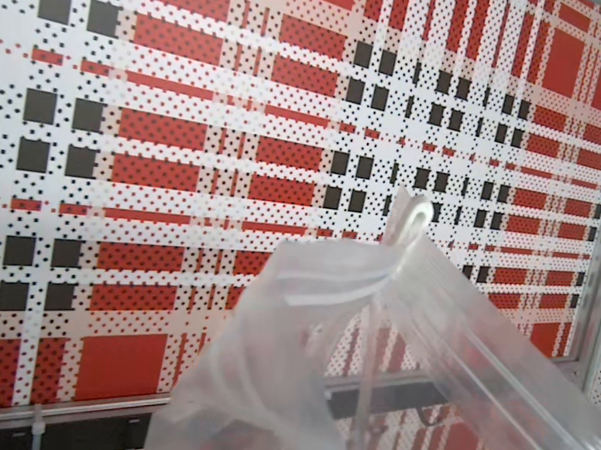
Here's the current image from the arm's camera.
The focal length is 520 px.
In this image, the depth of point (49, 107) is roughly 39.3cm.
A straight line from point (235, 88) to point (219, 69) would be 2.0cm long.
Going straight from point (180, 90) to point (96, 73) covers 6.2cm.
